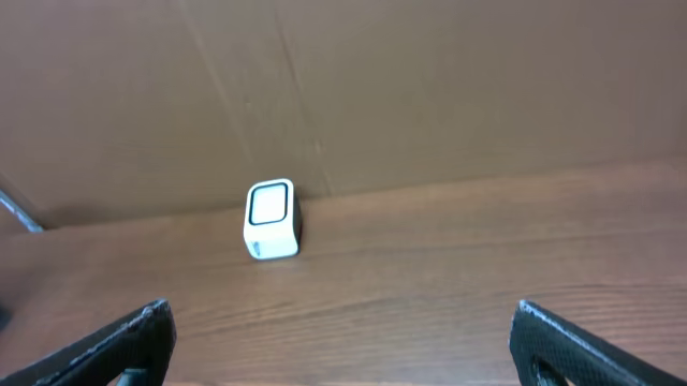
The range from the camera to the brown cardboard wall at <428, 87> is 0.58 metres.
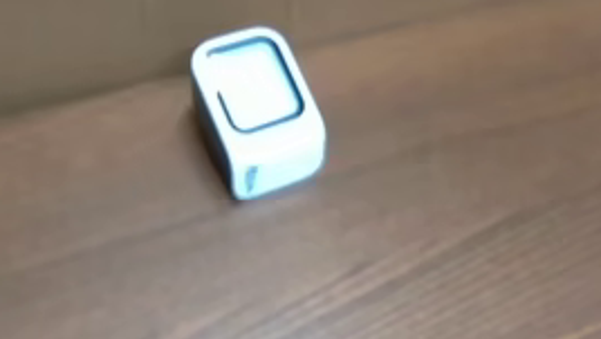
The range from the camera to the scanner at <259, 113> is 0.62 metres.
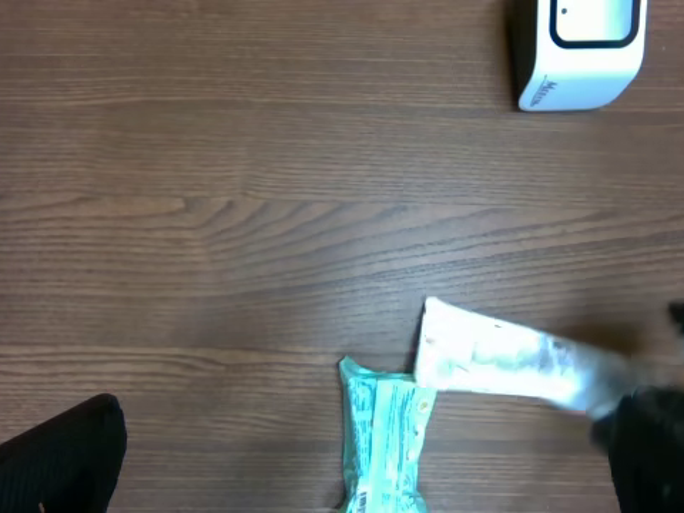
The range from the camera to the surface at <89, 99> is 0.40 metres.
